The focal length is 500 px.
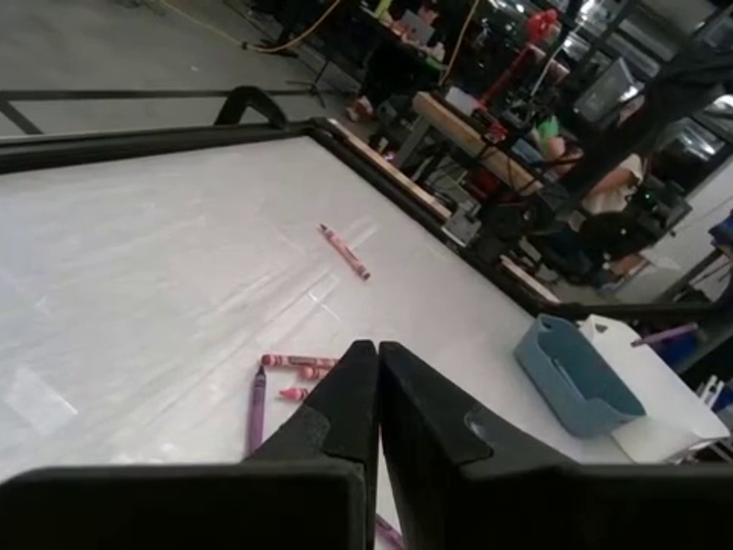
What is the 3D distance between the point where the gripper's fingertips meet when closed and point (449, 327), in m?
0.536

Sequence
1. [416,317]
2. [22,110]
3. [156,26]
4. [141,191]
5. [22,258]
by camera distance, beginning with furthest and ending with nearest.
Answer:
[156,26]
[22,110]
[416,317]
[141,191]
[22,258]

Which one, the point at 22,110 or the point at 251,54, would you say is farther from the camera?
the point at 251,54

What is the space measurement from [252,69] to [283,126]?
3.129 m

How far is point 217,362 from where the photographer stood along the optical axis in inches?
13.88

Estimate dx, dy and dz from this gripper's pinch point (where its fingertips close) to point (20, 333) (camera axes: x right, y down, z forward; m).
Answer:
(-0.206, 0.015, 0.165)

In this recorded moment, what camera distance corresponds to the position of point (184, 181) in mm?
514

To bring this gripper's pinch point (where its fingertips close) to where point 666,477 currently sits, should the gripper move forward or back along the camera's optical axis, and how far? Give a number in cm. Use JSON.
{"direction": "back", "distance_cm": 7.3}

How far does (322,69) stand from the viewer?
11.909ft

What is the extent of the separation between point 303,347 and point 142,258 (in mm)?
151

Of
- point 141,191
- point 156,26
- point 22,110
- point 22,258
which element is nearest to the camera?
point 22,258

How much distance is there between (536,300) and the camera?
0.843 meters

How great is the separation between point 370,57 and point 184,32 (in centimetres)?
128.3

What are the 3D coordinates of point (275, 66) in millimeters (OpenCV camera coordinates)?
(-693, -1579, 3707)

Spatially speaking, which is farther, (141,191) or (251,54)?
(251,54)

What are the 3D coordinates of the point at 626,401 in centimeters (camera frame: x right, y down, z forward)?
(32.2, 15.7, 63.5)

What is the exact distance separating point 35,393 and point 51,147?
0.241 m

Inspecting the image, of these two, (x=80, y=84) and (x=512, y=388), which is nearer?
(x=512, y=388)

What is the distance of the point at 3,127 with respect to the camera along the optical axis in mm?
1506

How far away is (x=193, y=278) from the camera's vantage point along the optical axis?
0.406 m

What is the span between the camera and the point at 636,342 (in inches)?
28.78

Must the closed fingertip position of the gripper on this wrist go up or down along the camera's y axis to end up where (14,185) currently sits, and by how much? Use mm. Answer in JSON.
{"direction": "up", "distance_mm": 89}

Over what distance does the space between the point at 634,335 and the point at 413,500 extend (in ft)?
2.526

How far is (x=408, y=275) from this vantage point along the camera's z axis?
2.226 feet

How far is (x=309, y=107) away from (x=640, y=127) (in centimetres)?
300.2

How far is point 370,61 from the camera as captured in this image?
10.610 feet

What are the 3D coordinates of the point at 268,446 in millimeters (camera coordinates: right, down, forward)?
(-13, 22, 62)
